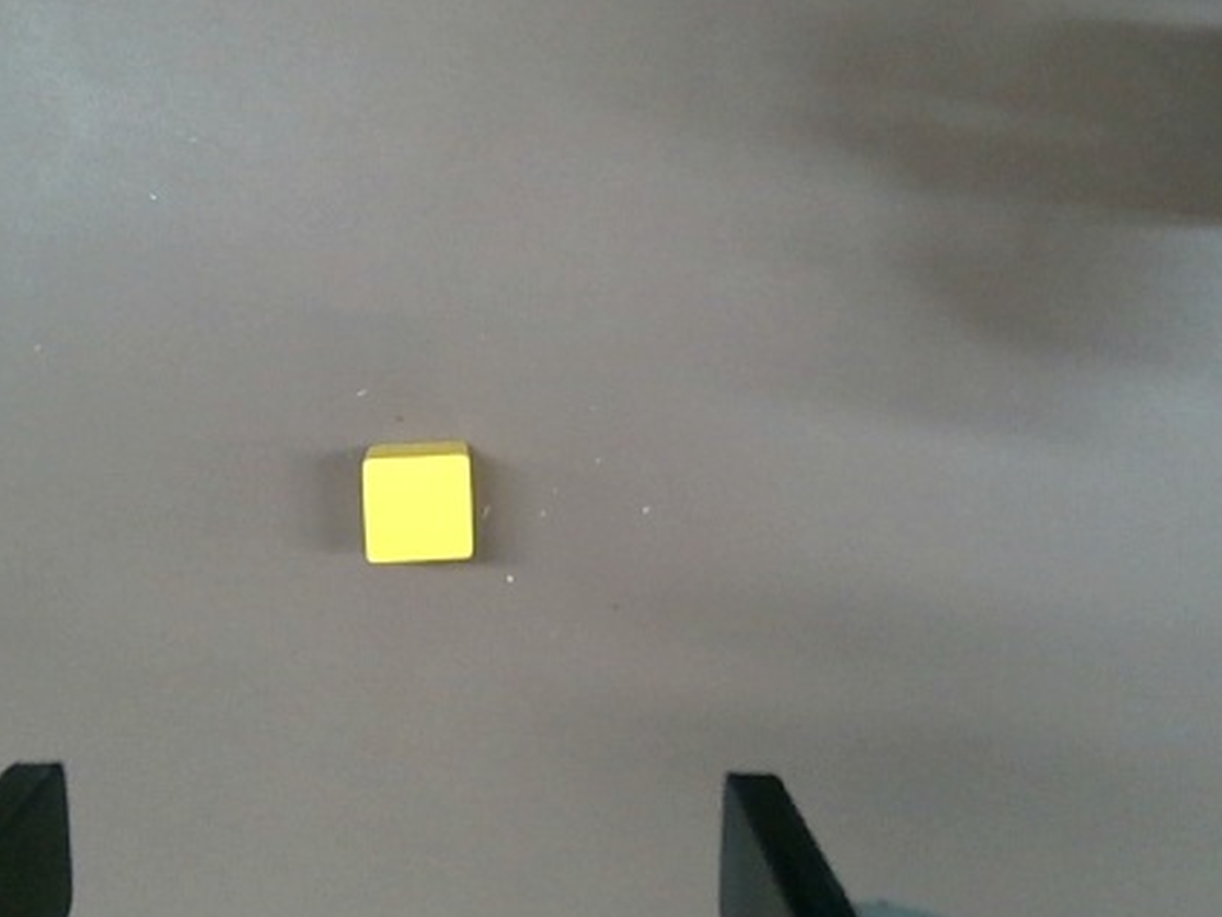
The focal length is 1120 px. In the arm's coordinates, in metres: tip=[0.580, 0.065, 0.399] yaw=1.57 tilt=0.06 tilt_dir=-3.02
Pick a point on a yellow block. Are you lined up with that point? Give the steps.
Yellow block: pixel (419, 483)
Going straight down, the gripper lands at: (454, 478)
Error right in the picture ≈ -0.017 m
Error up in the picture ≈ -0.002 m
Picture right, in the arm's axes = (cos(yaw), sin(yaw)) = (cos(1.57), sin(1.57)) = (0.001, 1.000)
Picture up, in the arm's axes = (-sin(yaw), cos(yaw)) = (-1.000, 0.001)
Move = error right × picture right + error up × picture up = -0.017 × (0.001, 1.000) + (-0.002) × (-1.000, 0.001) = (0.002, -0.017) m
Goal = tip + move = (0.580, 0.065) + (0.002, -0.017) = (0.582, 0.048) m
Distance to move = √(0.002² + (-0.017)²) = 0.017 m
Lined up (within 0.02 m)? 0.017 < 0.02, so yes
